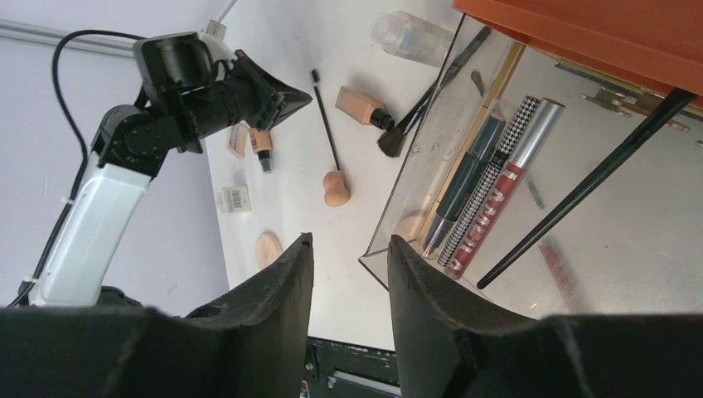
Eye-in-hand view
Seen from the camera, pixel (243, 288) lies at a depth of 91 millimetres.
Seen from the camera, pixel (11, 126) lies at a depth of 720 millimetres.
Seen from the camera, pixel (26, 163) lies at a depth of 727 millimetres.
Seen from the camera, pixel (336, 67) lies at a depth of 546 millimetres.
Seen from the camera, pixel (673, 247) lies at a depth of 283 millimetres.
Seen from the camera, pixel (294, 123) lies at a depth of 638 millimetres.
